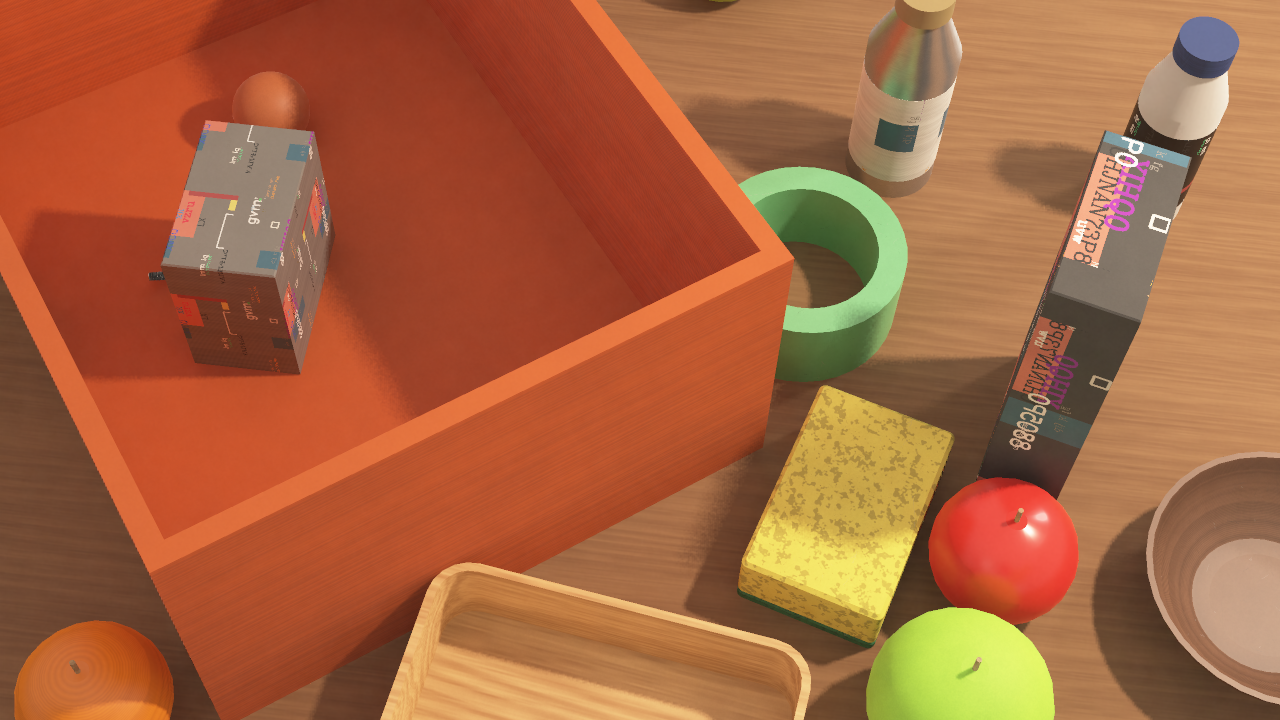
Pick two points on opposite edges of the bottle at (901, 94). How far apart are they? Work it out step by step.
Physical size: about 4.8 cm
Opposite edges: (859, 86), (949, 104)
Size in pixels = sqrt((949 - 859)^2 + (104 - 86)^2) = 92 px
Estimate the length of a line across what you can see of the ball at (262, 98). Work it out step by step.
Physical size: about 4.0 cm
Opposite edges: (234, 95), (309, 103)
Size in pixels = sqrt((309 - 234)^2 + (103 - 95)^2) = 75 px
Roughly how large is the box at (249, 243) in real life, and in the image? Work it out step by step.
Physical size: about 12.8 cm
Opposite edges: (219, 365), (278, 128)
Size in pixels = sqrt((278 - 219)^2 + (365 - 128)^2) = 244 px
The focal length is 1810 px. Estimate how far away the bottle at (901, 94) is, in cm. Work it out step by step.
Depth = focal length * physical size / size in pixels = 1810 * 4.8 / 92 = 94.4 cm
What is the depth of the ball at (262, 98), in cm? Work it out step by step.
Depth = focal length * physical size / size in pixels = 1810 * 4.0 / 75 = 96.5 cm
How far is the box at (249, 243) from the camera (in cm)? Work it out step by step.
Depth = focal length * physical size / size in pixels = 1810 * 12.8 / 244 = 95.0 cm
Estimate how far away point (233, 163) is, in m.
0.903
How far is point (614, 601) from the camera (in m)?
0.832
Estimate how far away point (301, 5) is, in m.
1.079
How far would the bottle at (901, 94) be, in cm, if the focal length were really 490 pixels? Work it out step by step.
Depth = focal length * physical size / size in pixels = 490 * 4.8 / 92 = 25.6 cm
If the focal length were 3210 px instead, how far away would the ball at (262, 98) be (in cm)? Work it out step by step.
Depth = focal length * physical size / size in pixels = 3210 * 4.0 / 75 = 171.2 cm
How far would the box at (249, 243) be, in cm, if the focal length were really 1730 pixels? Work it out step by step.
Depth = focal length * physical size / size in pixels = 1730 * 12.8 / 244 = 90.8 cm
